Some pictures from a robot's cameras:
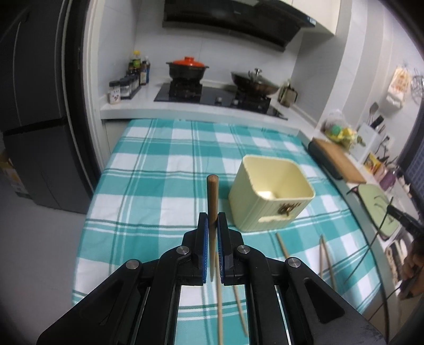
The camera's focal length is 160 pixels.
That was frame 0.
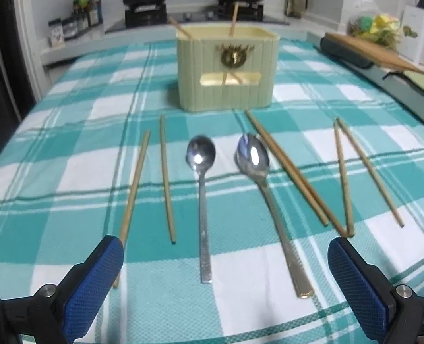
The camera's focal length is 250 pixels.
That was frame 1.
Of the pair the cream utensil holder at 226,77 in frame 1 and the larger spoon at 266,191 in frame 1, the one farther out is the cream utensil holder.
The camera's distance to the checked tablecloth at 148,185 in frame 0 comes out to 40.3 cm.
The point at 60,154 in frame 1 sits 31.7 cm from the camera.
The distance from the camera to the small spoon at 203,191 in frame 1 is 26.5 cm.
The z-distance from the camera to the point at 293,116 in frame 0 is 98.8 cm.
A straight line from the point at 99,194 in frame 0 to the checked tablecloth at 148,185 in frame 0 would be 13.6 cm long.
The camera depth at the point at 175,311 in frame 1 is 16.8 cm.
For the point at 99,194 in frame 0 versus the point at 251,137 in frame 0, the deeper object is the point at 251,137 in frame 0.
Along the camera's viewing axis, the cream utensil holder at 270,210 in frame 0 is 29.9 cm out.
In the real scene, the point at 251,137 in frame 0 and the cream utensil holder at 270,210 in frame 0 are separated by 47.5 cm, point to point.
